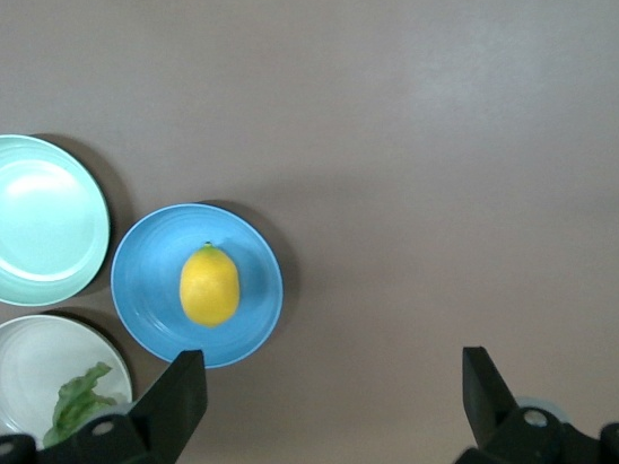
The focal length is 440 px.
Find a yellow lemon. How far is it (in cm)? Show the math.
Position in the image: (210, 286)
Edges: (185, 264), (234, 313)
Size in pixels = √((234 - 185)² + (313 - 264)²) = 69 px
Actual size ≈ 7.4 cm
Depth = focal length × actual size / size in pixels = 440 × 7.4 / 69 = 47.2 cm
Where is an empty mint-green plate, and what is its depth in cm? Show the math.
Position in the image: (46, 219)
Edges: (55, 146), (55, 303)
Size in pixels = 303 - 146 = 157 px
Actual size ≈ 18.3 cm
Depth = focal length × actual size / size in pixels = 440 × 18.3 / 157 = 51.3 cm
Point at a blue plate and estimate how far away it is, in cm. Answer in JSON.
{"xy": [141, 283], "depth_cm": 50.3}
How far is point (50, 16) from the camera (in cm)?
47.7
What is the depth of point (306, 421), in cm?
54.5
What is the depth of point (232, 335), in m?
0.516
